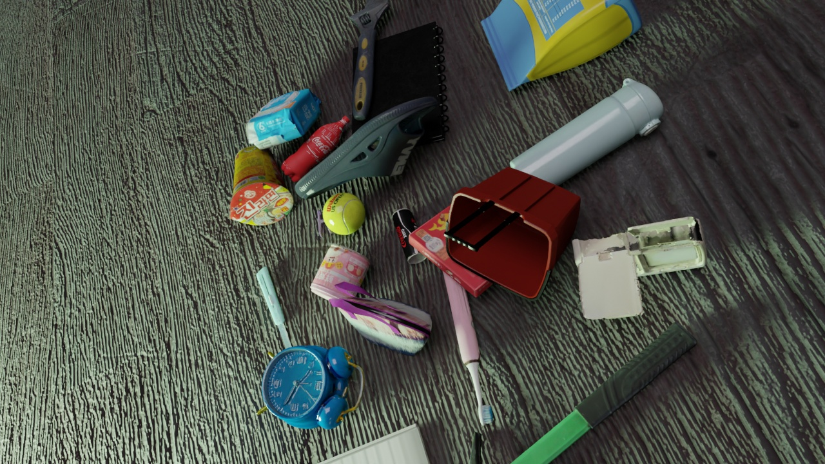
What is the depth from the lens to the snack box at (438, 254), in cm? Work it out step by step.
Opposite edges: (427, 221), (480, 295)
Real span across the line of sight ≈ 12.7 cm
Span in the image = √((480 - 427)² + (295 - 221)²) = 91 px
Focal length ≈ 590 px
Depth = focal length × real span / span in the image = 590 × 12.7 / 91 = 82.3 cm
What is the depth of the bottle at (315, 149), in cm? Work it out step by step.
Opposite edges: (284, 174), (348, 117)
Real span across the line of sight ≈ 14.5 cm
Span in the image = √((348 - 284)² + (174 - 117)²) = 86 px
Depth = focal length × real span / span in the image = 590 × 14.5 / 86 = 99.5 cm
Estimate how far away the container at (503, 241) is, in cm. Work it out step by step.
Opposite edges: (451, 200), (563, 251)
Real span across the line of sight ≈ 15.1 cm
Span in the image = √((563 - 451)² + (251 - 200)²) = 123 px
Depth = focal length × real span / span in the image = 590 × 15.1 / 123 = 72.4 cm
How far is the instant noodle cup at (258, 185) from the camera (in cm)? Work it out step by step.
Opposite edges: (253, 145), (253, 225)
Real span across the line of sight ≈ 13.5 cm
Span in the image = 225 - 145 = 80 px
Depth = focal length × real span / span in the image = 590 × 13.5 / 80 = 99.6 cm
